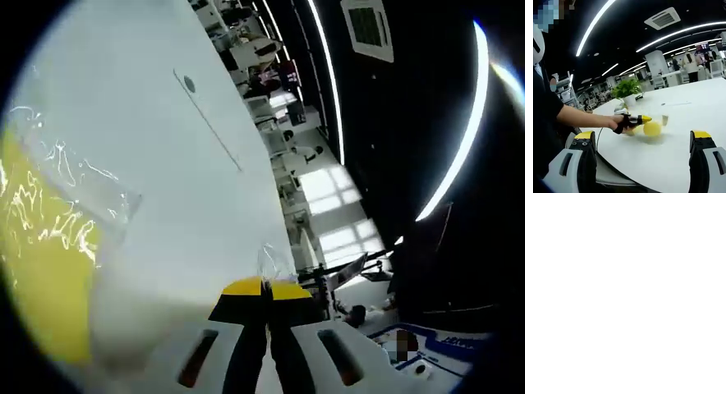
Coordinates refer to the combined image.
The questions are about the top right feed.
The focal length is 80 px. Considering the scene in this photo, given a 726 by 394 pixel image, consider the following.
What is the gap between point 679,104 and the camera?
0.55 meters

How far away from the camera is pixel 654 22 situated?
1687 mm

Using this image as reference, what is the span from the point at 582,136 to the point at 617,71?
18.615 ft

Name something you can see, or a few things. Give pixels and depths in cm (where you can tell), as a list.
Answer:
- bench (705, 116): 28.2 cm
- small clear cup (665, 119)
- potted plant (627, 91): 95.8 cm
- round yellow block (652, 128): 34.7 cm

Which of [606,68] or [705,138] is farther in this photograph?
[606,68]

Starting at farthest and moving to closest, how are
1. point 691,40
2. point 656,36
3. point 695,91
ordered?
point 691,40 → point 656,36 → point 695,91

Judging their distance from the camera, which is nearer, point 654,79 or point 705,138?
point 705,138

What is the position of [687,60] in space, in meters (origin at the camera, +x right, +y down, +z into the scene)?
(1.762, -1.146, 2.032)

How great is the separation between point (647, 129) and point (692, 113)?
271 mm

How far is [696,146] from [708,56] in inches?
117.92

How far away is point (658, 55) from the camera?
5.09m

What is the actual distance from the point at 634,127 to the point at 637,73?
17.895ft

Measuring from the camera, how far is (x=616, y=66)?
17.766 ft

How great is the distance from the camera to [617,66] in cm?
542.9

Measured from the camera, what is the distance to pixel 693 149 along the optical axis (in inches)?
2.26

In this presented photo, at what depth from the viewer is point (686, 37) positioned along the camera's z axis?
11.280 ft

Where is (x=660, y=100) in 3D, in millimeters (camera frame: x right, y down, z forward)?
(308, 39, 805)

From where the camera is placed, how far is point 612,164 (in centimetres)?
27.7
